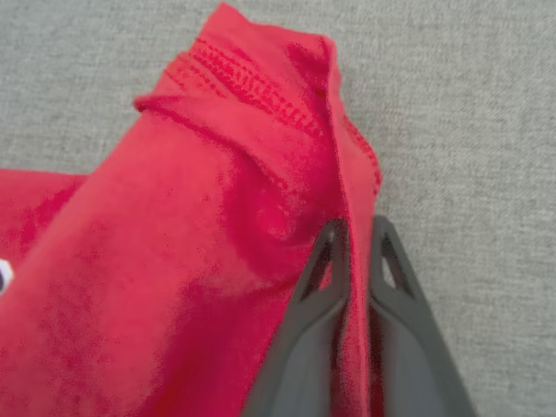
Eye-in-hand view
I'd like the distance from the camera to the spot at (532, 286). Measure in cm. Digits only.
11.6
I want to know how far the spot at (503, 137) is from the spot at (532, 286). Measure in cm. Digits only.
4.4
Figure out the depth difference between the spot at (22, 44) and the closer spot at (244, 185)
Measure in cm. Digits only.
5.6
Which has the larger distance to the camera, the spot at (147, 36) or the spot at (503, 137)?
spot at (147, 36)
